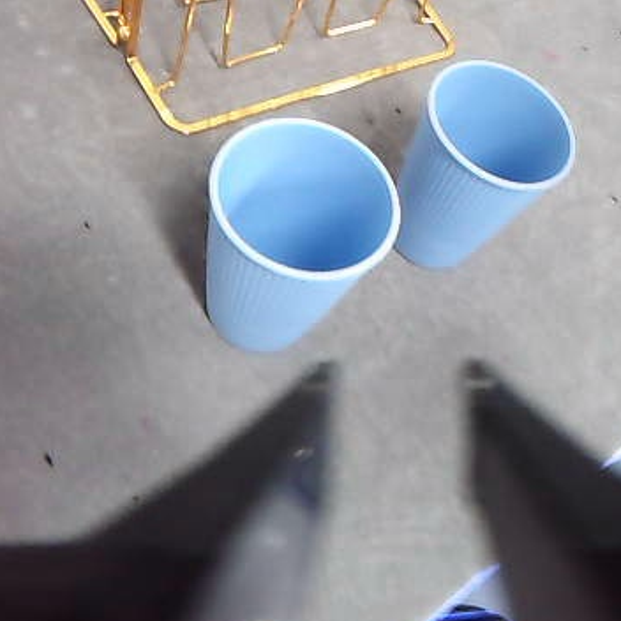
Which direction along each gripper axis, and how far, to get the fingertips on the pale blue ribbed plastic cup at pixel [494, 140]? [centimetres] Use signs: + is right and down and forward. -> (5.5, 4.3, 33.1)
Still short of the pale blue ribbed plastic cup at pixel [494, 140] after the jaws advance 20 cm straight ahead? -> yes
